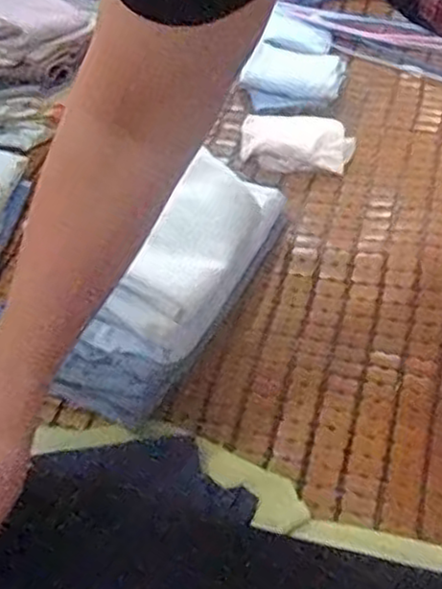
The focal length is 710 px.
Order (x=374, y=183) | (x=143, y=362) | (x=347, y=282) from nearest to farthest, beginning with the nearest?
(x=143, y=362) < (x=347, y=282) < (x=374, y=183)

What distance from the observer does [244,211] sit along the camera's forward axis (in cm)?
69.3

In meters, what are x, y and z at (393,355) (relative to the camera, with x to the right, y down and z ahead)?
(0.162, 0.057, 0.677)

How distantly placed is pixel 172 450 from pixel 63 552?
0.121m

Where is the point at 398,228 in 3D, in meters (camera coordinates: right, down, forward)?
(0.187, -0.070, 0.756)

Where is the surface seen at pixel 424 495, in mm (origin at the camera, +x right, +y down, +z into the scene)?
(168, 166, 601)

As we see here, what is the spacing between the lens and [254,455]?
0.627 m

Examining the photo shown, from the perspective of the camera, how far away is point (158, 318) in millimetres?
612

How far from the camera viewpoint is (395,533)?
1.907ft

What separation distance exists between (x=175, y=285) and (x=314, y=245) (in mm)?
198

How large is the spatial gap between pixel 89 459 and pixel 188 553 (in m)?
0.114

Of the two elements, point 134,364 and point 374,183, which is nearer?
point 134,364

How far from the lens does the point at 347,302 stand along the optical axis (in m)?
0.712

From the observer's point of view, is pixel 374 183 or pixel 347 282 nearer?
pixel 347 282

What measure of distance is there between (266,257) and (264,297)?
0.164ft

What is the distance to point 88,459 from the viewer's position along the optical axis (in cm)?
61.5

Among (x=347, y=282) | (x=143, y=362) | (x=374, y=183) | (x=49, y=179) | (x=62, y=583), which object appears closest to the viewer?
(x=49, y=179)

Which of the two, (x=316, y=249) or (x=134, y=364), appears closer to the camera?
(x=134, y=364)

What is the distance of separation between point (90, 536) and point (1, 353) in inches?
8.23

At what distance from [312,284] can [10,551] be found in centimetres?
37.5

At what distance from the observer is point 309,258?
750 mm

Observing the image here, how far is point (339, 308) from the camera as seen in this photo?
710 millimetres

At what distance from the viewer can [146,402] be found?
64.0 cm
